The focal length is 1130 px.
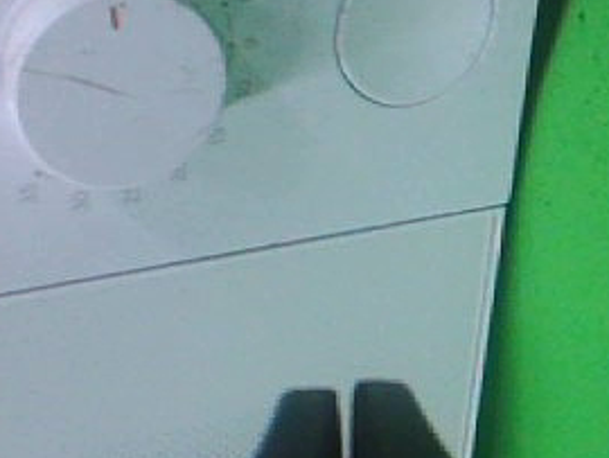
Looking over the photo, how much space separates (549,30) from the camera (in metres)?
0.241

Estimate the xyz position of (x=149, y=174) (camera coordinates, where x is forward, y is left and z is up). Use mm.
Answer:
(196, 27, 9)

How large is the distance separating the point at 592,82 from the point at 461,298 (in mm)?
59

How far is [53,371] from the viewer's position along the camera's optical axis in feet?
0.751

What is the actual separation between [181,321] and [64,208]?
0.037m

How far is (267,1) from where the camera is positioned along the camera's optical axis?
0.669 feet

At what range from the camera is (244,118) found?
0.214m

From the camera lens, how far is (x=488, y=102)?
0.233 meters

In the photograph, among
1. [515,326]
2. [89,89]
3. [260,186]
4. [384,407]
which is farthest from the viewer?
[515,326]

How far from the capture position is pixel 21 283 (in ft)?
0.710

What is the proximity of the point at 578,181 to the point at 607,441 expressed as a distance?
2.15 inches

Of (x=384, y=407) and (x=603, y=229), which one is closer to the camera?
(x=384, y=407)

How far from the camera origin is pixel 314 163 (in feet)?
0.739

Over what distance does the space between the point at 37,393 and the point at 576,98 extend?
0.126 metres

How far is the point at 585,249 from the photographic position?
23.7cm

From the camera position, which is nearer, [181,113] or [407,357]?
[181,113]

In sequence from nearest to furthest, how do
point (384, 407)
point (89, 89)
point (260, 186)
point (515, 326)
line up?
point (384, 407) → point (89, 89) → point (260, 186) → point (515, 326)

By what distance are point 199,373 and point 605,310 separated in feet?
0.282

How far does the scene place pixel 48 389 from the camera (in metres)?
0.231

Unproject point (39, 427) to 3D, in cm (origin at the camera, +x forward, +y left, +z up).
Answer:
(23.5, 5.4, -4.1)

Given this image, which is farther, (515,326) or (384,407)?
(515,326)

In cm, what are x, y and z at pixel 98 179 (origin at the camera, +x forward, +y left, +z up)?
(19.3, 3.5, 0.9)

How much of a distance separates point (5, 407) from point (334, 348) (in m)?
0.071
